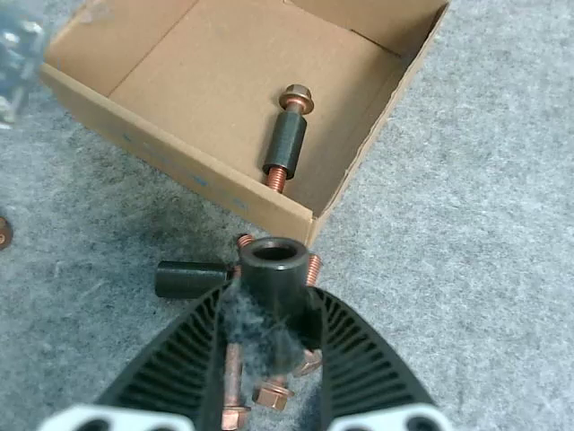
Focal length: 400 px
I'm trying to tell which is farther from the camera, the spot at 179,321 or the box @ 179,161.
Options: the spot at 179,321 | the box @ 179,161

the box @ 179,161

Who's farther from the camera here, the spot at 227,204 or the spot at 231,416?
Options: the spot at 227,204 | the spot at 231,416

the spot at 227,204

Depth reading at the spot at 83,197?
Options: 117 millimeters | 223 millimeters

223 millimeters

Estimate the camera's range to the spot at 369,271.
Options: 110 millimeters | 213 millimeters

213 millimeters

